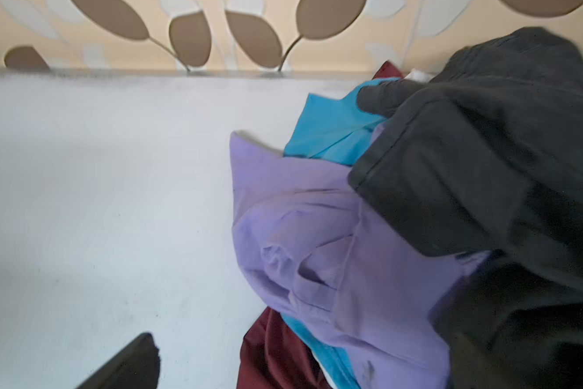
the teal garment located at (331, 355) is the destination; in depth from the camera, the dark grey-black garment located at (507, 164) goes farther
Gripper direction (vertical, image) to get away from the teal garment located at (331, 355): up.
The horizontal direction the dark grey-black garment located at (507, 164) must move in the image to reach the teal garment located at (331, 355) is left.
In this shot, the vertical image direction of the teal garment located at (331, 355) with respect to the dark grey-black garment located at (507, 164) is down.
